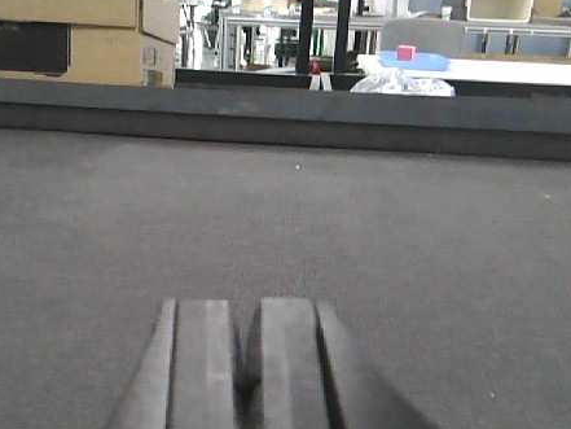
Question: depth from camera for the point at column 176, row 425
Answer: 8.4cm

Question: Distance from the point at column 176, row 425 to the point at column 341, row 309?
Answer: 42.0cm

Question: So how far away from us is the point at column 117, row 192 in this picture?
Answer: 71.6cm

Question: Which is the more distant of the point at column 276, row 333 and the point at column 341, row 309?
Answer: the point at column 341, row 309

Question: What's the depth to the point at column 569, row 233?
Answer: 66.9cm

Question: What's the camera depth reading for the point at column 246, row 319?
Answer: 47.7cm

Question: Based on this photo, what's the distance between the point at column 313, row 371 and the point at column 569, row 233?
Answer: 63.7cm

